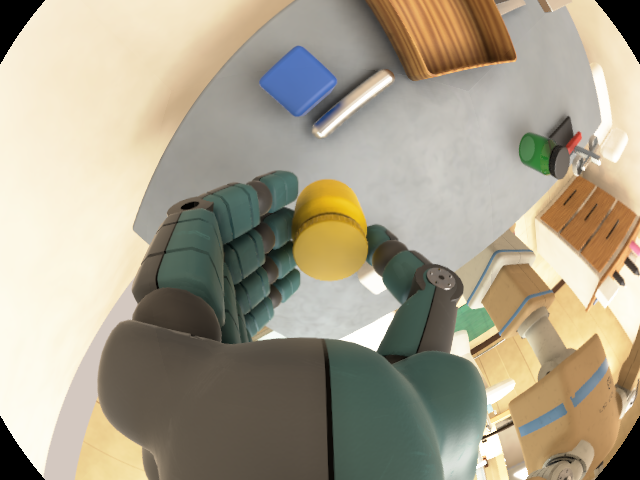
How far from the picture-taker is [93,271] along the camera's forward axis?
1.524ft

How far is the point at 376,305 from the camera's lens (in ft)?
1.34

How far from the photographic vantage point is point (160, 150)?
19.32 inches

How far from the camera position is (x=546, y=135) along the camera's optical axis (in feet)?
0.68

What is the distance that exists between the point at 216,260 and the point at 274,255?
8.6 centimetres

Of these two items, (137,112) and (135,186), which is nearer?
(137,112)

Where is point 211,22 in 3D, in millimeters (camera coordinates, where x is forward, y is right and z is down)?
(220, -196, -392)

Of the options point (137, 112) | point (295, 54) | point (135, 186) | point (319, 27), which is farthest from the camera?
point (135, 186)

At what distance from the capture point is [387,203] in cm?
29.1

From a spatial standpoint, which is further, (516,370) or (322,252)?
(516,370)

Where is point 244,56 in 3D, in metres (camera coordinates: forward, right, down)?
(0.182, -0.088, -0.213)

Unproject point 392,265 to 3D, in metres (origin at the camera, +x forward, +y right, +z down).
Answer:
(0.132, 0.045, 0.016)

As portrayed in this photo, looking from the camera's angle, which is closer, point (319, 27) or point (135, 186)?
point (319, 27)

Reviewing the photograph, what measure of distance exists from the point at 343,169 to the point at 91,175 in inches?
18.86

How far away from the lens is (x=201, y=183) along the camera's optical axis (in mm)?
269

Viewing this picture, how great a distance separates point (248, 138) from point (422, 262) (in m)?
0.23

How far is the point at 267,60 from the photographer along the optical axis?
0.616 ft

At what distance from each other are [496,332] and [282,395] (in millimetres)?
3442

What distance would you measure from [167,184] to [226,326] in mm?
296

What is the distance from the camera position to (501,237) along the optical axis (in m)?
0.63

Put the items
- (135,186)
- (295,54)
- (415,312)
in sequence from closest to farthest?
(415,312) < (295,54) < (135,186)

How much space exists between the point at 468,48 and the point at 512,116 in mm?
125

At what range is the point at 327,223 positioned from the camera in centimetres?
12.5
